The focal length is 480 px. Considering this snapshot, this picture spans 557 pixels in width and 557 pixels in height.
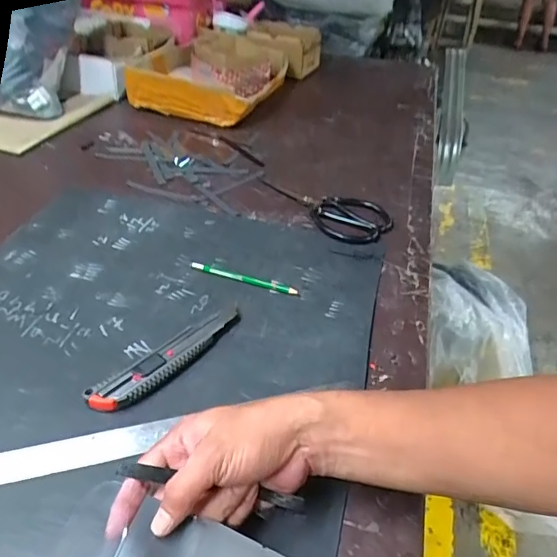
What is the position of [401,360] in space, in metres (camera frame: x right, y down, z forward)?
(0.129, 0.086, 0.505)

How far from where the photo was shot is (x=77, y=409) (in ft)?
1.439

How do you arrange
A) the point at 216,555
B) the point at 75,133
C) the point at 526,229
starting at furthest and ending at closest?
the point at 526,229, the point at 75,133, the point at 216,555

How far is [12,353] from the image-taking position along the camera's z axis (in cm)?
48.7

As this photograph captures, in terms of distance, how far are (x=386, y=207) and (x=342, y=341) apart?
12.83 inches

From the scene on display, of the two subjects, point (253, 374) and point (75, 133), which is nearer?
point (253, 374)

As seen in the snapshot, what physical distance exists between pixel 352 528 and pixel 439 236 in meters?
1.854

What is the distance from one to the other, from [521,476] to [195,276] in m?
0.396

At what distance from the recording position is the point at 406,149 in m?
1.011

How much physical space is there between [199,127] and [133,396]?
2.102ft

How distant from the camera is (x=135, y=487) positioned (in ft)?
1.149

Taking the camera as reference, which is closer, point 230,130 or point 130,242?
point 130,242

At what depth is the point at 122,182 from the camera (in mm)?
777

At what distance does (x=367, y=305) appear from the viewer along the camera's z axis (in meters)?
0.557

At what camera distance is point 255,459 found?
327 millimetres

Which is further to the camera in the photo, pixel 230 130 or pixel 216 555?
pixel 230 130

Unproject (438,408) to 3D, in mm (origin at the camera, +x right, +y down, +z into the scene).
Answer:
(116, 94, 351)

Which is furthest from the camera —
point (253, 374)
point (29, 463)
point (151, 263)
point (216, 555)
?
point (151, 263)

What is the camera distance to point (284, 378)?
1.558 ft

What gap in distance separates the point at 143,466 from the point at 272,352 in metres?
0.188

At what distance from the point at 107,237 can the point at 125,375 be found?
255 mm

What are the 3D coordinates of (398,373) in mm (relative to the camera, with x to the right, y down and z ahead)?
(122, 97, 493)

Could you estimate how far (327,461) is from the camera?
1.161ft
